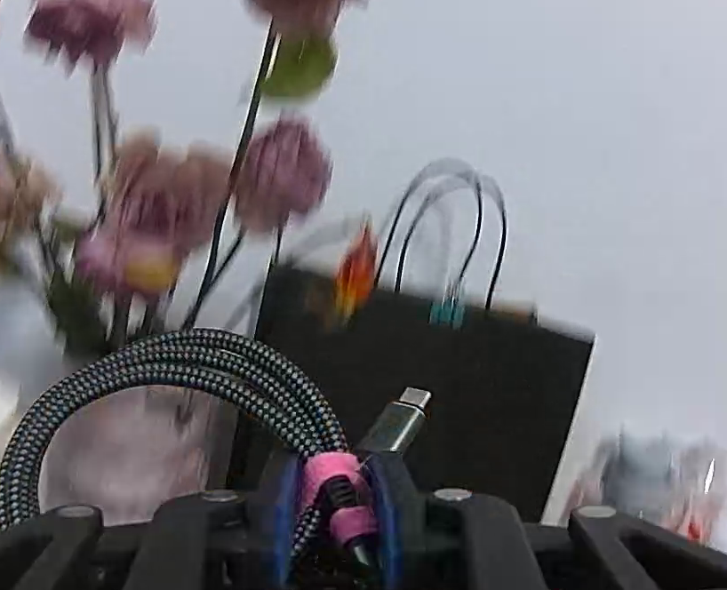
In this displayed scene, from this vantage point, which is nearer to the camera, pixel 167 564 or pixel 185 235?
pixel 167 564

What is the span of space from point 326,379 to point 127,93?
289 millimetres

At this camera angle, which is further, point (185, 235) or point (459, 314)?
point (459, 314)

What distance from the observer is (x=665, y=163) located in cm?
62.0

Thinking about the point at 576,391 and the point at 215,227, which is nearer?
the point at 215,227

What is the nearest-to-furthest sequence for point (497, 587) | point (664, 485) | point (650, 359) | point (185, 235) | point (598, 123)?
point (497, 587), point (185, 235), point (664, 485), point (598, 123), point (650, 359)

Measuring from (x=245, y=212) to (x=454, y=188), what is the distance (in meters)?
0.250

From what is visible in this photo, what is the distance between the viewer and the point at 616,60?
1.940 feet

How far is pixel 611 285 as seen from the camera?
632 millimetres

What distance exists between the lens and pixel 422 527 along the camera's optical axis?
0.341 ft

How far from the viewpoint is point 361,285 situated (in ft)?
1.195

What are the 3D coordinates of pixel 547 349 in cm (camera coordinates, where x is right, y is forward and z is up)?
(14.4, 50.8, -4.3)

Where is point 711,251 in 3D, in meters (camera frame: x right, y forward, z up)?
(0.377, 0.650, 0.048)

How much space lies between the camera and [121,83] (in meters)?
0.513

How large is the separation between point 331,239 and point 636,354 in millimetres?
342

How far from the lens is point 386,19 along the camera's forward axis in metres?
0.545

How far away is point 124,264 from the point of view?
340mm

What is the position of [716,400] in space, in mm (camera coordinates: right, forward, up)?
(411, 687, -120)

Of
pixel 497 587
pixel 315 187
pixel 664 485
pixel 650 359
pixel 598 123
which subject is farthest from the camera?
pixel 650 359

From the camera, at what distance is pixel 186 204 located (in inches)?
13.37

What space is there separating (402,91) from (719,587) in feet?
1.739

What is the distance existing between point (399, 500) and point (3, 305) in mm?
533

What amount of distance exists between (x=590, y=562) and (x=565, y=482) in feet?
2.086
